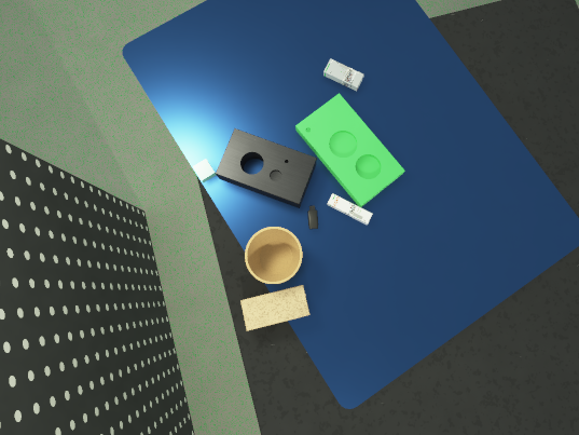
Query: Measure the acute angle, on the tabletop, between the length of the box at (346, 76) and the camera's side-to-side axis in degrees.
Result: 27
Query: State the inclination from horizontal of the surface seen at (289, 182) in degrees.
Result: 0
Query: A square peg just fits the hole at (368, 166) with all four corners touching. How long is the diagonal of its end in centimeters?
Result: 4
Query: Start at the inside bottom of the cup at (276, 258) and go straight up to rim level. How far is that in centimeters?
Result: 5
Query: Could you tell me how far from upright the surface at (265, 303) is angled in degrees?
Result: 90
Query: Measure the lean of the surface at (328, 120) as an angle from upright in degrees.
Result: 90
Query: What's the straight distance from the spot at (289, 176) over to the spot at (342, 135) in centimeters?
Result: 10
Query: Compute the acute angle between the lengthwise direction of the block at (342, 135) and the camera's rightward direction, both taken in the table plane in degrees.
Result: 52
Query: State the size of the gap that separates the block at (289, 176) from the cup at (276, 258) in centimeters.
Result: 4
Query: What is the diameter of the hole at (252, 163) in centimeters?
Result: 3
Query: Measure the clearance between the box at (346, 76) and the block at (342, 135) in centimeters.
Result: 2
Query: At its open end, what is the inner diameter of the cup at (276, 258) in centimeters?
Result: 7
